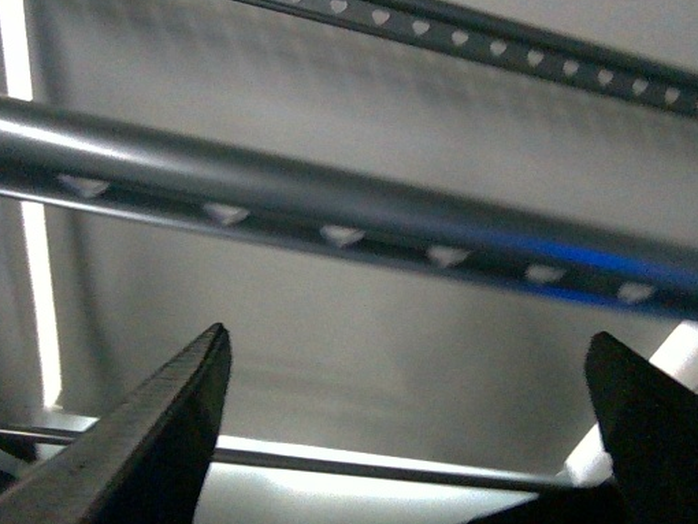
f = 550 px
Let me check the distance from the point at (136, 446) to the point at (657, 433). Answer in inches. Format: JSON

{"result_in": 2.9}

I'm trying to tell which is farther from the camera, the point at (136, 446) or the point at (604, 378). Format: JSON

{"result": "point at (604, 378)"}

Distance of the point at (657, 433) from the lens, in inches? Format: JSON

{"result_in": 3.2}

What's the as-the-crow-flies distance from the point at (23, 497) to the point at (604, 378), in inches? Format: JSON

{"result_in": 3.4}

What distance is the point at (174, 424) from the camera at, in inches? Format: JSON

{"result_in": 3.0}

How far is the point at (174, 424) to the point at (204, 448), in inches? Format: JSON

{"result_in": 0.6}

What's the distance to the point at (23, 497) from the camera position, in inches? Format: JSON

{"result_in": 2.4}

